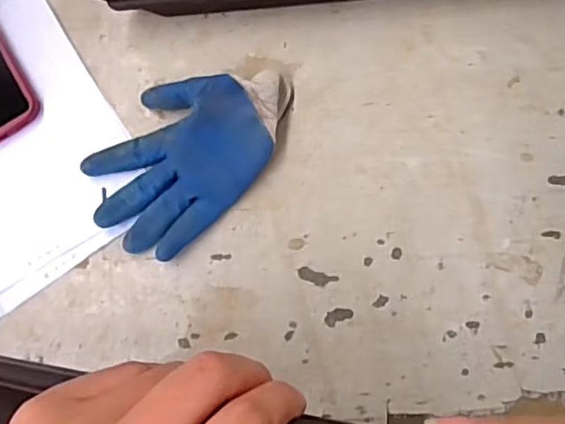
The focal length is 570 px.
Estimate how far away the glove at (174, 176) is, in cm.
47.2
